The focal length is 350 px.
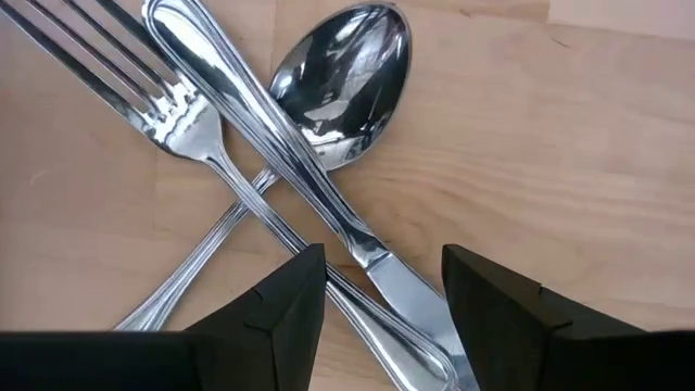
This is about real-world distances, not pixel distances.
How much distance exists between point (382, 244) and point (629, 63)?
103 millimetres

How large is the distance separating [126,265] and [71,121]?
5.4 centimetres

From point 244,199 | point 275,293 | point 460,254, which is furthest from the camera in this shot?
point 244,199

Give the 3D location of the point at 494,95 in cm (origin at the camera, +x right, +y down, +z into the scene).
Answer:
(4.9, -3.5, 11.8)

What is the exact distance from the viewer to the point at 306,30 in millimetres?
114

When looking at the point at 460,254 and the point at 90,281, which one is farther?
the point at 90,281

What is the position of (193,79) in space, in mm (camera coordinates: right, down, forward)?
(-50, -38, 111)

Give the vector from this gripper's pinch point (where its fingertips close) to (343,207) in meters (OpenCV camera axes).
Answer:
(-0.012, -0.016, 0.007)

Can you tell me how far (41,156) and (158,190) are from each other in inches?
1.64

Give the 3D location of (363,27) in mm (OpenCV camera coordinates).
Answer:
(4, -51, 104)

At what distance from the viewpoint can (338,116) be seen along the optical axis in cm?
10.9

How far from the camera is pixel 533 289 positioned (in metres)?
0.07

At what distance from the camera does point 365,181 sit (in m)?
0.12

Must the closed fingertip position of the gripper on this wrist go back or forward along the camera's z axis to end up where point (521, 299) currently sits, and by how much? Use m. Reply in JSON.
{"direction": "back", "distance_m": 0.041}

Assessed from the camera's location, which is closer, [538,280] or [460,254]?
[460,254]

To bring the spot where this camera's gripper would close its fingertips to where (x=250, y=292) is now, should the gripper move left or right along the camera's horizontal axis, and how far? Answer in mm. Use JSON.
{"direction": "left", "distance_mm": 31}

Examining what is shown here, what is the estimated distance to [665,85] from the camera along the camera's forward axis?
118mm

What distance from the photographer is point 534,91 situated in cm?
11.8

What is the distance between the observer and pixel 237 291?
13.1cm

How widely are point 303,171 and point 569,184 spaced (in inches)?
3.68

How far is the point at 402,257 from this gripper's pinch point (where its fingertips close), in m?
0.02

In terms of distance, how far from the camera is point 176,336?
3.5cm

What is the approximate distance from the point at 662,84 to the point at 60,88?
20.3cm

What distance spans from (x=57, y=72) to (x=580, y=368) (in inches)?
6.31

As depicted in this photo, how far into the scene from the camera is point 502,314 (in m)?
0.07

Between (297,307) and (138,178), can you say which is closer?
(297,307)

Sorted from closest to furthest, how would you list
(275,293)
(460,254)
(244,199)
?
(275,293), (460,254), (244,199)
